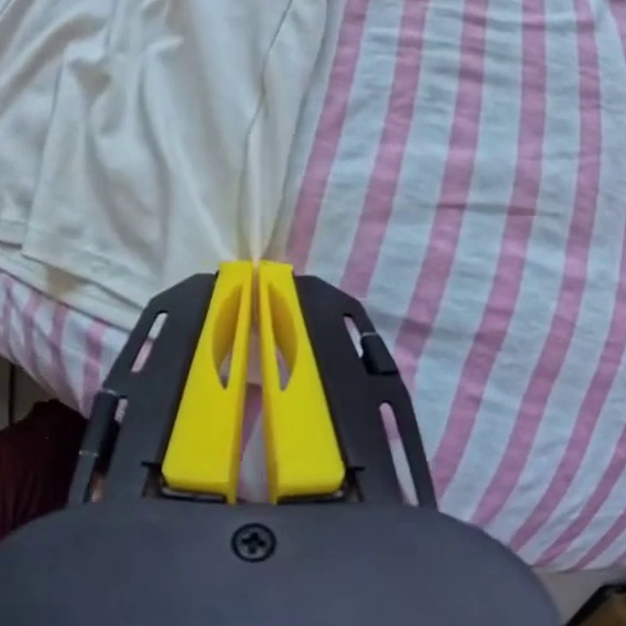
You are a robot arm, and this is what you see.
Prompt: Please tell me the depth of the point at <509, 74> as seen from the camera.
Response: ~6 in

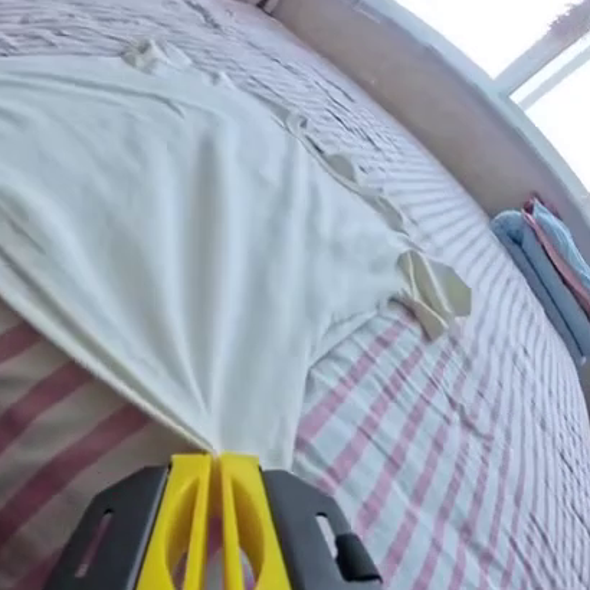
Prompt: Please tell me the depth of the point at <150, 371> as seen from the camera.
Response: ~8 in

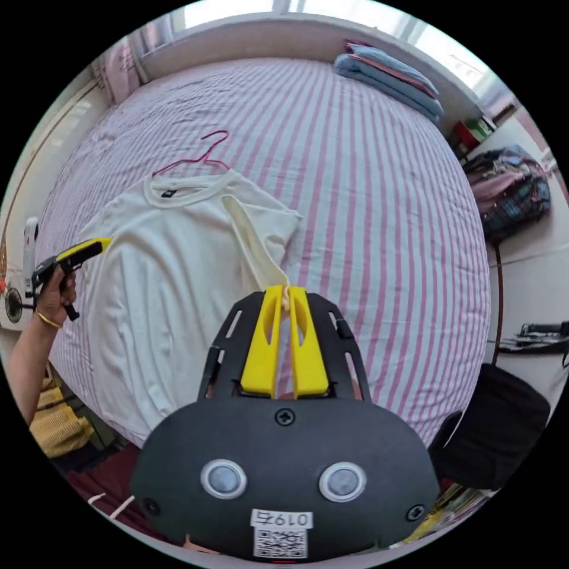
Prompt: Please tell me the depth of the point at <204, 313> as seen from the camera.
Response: ~10 in

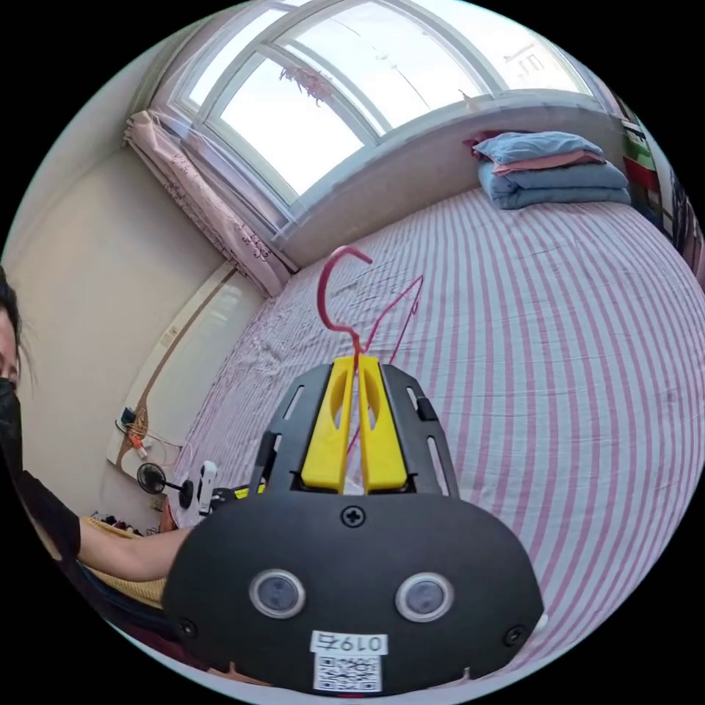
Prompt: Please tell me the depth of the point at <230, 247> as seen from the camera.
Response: ~55 in

